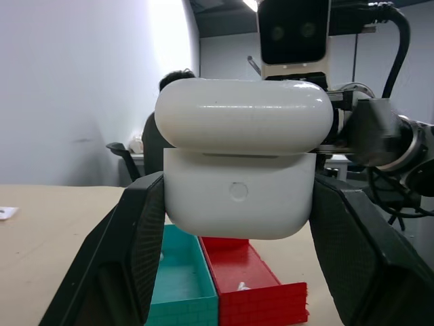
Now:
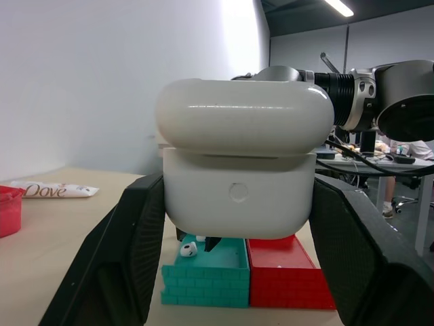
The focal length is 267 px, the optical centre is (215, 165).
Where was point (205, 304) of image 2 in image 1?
out of view
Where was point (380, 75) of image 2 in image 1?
moved
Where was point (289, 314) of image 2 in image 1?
out of view
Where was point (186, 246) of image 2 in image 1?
hidden
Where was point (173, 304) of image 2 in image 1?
out of view
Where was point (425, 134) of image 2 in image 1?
moved
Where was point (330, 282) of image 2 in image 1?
on the gripper
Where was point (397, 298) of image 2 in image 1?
on the gripper
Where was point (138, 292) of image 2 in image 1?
on the gripper
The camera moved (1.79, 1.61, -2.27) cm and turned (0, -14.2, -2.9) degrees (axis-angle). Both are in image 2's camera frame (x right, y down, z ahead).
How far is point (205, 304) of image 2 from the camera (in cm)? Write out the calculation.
In image 1: out of view, so can't triangulate
Depth by eye: about 22.5 cm
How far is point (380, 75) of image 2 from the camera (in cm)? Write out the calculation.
In image 1: it moved, so can't triangulate
Depth by eye: about 27.3 cm
